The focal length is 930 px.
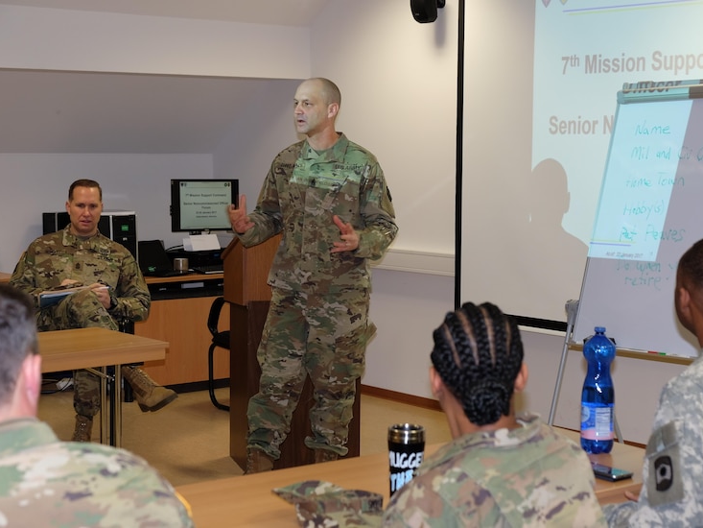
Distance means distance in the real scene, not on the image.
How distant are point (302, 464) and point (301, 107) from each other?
1647 mm

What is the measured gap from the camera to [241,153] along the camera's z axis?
7.17m

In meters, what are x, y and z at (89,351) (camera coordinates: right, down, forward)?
(-1.03, 0.35, 3.67)

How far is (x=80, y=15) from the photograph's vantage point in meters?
5.73

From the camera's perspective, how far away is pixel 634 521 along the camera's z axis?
1.86 meters

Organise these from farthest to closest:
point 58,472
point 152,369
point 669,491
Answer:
point 152,369
point 669,491
point 58,472

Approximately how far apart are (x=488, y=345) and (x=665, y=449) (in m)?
0.67

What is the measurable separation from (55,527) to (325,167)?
2.97 meters

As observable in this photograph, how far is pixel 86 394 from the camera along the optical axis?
15.5ft

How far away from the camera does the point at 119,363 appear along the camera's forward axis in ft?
12.4

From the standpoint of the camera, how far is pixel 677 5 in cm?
398

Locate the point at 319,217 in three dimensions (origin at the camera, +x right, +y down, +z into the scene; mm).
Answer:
(-134, -197, 3944)

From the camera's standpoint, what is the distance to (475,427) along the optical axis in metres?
1.44

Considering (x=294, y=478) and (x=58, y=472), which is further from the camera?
(x=294, y=478)

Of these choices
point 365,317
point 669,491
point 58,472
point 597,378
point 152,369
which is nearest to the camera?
point 58,472

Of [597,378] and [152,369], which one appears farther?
[152,369]

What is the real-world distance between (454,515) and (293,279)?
8.78ft

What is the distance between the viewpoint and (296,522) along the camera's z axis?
6.06 feet

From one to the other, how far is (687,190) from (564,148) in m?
1.27

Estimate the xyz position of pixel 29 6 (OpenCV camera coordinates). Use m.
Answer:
(-1.93, -1.54, 5.56)

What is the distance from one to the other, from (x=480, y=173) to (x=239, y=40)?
226 cm

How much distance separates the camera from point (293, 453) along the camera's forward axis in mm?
4338

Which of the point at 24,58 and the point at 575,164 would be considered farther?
the point at 24,58
